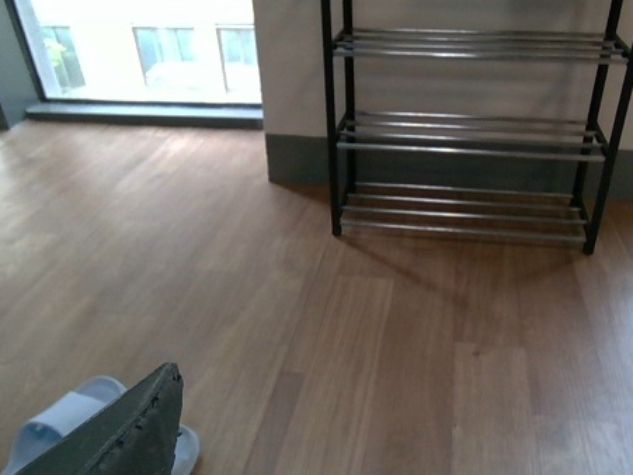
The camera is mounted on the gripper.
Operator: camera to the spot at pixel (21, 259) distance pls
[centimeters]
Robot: 109.9
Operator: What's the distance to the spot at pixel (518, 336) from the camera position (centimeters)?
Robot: 83.5
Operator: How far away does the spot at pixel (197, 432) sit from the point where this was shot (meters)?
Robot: 0.726
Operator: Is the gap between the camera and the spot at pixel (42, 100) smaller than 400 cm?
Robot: Yes
